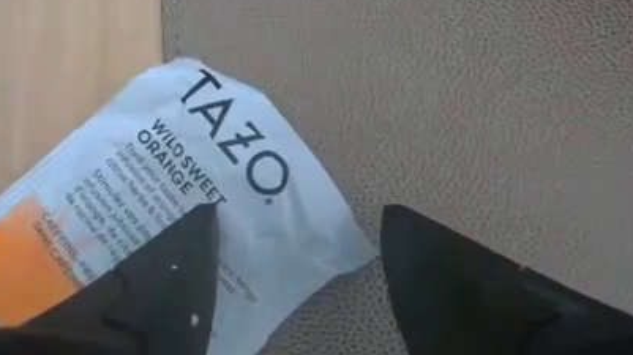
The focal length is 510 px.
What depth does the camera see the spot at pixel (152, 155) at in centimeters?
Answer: 11.6 cm
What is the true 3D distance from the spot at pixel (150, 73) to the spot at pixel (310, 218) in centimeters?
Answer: 5.1 cm
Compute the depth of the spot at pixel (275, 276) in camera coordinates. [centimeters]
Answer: 11.5 cm
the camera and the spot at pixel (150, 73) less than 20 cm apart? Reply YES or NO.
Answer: YES
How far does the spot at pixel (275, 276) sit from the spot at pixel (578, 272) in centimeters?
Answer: 6.7 cm
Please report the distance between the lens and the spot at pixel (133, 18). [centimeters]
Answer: 12.3 cm
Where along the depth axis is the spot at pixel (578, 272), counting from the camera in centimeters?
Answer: 12.1 cm
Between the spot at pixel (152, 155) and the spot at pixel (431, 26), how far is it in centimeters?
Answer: 7.4 cm
